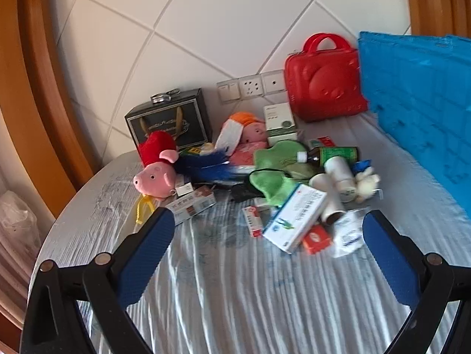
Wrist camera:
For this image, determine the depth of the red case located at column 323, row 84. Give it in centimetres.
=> 67.7 centimetres.
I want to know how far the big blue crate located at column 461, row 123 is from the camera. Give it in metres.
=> 0.260 metres.
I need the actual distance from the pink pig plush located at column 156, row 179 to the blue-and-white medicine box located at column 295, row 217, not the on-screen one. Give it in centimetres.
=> 33.3 centimetres.
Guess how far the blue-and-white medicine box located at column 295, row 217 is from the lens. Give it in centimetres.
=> 36.4 centimetres.
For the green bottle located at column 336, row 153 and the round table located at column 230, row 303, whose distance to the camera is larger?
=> The green bottle.
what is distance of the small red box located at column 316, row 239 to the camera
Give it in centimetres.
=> 34.0 centimetres.
